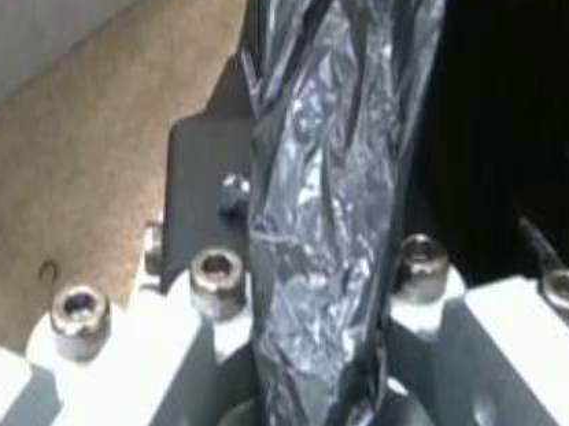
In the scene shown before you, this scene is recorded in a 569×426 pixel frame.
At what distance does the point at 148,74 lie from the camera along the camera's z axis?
1.775ft

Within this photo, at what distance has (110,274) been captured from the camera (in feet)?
1.55

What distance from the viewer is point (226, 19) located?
0.56 meters

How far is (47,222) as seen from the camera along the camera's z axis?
49.0 centimetres

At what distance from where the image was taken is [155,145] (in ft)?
1.69

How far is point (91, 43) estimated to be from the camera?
55.3 centimetres

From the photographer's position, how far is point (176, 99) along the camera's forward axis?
1.745ft

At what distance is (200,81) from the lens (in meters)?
0.54

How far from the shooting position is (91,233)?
48.5 centimetres
